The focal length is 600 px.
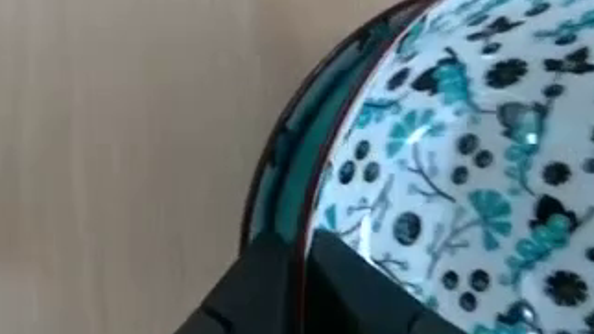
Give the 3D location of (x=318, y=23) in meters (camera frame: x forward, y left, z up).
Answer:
(0.178, -0.006, 0.043)

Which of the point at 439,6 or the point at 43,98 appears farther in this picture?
the point at 43,98

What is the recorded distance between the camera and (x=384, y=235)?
15.8 centimetres

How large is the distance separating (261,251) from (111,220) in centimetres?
8.5

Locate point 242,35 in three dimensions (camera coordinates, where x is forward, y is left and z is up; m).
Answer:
(0.172, 0.016, 0.038)

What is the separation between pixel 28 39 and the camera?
0.503ft

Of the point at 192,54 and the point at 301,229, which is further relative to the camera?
the point at 192,54

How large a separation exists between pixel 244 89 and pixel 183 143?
0.024m

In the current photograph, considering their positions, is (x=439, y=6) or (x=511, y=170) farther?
(x=511, y=170)

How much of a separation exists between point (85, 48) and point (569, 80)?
0.124 m

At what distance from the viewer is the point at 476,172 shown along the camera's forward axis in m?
0.161

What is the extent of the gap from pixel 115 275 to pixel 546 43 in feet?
0.415

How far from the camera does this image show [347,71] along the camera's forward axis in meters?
0.114

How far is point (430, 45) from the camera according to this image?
5.36 inches

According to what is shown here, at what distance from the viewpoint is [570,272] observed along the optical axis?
0.516ft

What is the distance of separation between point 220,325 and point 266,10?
0.403 feet

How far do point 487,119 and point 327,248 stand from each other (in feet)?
0.263

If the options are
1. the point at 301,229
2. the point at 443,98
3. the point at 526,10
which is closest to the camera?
the point at 301,229

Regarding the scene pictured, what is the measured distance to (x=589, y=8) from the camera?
0.133m

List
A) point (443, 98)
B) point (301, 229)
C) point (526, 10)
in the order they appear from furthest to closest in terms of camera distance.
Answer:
point (443, 98) → point (526, 10) → point (301, 229)

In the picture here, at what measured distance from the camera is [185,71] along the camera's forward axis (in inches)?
6.59

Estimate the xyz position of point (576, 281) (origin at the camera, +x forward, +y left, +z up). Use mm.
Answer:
(157, -69, -28)

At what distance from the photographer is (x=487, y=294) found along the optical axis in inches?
6.36
